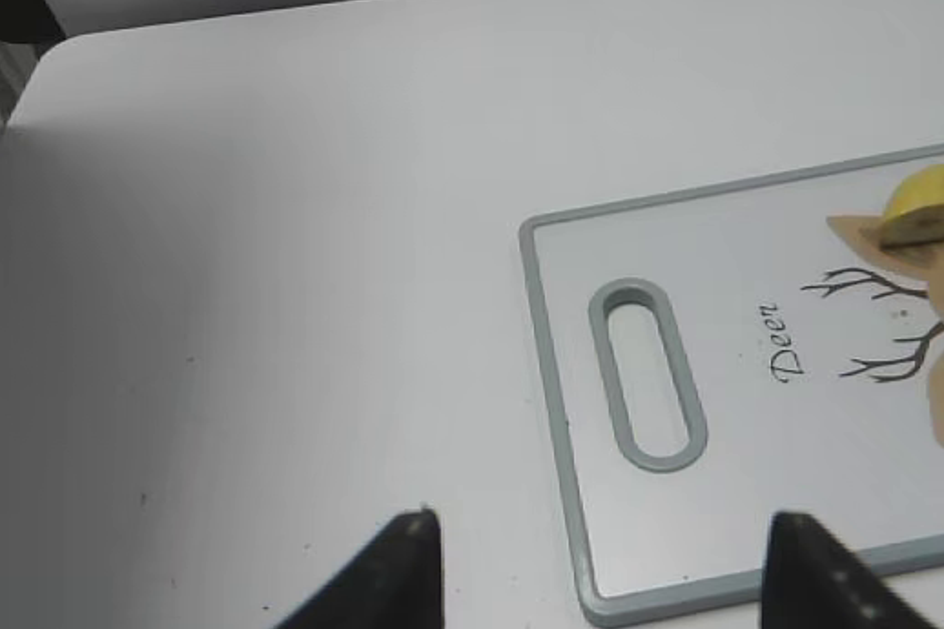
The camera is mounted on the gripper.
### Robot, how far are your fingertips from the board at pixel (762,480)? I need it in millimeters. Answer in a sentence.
Distance from the claw tips to the board is estimated at 265mm.

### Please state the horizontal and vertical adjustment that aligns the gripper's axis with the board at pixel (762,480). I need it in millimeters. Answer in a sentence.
The in-plane displacement from the gripper axis to the board at pixel (762,480) amounts to 70mm right and 113mm down.

